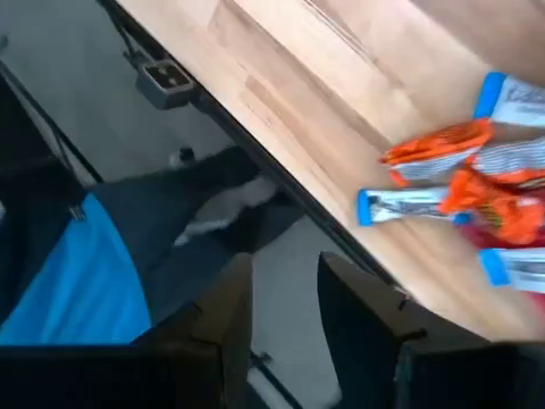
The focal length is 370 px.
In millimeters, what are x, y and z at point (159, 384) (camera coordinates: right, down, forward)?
(-11, 17, 35)

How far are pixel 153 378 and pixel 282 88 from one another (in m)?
0.35

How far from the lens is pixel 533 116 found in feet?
0.83

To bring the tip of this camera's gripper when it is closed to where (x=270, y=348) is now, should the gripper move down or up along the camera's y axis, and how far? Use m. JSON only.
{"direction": "down", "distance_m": 0.645}

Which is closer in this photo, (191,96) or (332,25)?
(332,25)

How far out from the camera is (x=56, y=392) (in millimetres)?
35

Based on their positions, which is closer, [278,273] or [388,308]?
[388,308]

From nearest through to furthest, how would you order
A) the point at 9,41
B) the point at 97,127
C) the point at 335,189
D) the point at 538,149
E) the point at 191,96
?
the point at 538,149, the point at 335,189, the point at 191,96, the point at 97,127, the point at 9,41

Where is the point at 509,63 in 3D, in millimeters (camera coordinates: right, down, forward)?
(164, -98, 262)

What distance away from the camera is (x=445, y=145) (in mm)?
281

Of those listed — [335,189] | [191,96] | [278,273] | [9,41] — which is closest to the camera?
[335,189]

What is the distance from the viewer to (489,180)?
0.28m

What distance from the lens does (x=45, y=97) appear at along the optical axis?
2173 millimetres

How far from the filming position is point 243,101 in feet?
1.29

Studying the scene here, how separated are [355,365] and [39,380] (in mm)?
62

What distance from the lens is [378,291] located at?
0.08 metres

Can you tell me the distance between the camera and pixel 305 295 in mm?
1484

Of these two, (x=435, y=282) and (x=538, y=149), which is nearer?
(x=538, y=149)

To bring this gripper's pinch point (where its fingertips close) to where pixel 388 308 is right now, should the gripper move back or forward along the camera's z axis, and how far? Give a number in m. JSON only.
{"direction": "back", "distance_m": 0.038}

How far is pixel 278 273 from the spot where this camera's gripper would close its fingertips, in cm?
143.1

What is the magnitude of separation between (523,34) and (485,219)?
13.0 cm

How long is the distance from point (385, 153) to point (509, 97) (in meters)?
0.09

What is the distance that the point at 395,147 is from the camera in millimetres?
312

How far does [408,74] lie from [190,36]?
0.783 feet

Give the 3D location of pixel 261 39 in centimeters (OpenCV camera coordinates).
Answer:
(-1.1, -16.0, 35.6)

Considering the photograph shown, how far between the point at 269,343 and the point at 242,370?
1.72 metres

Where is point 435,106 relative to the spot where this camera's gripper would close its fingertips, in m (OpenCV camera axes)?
(0.123, -0.096, 0.187)
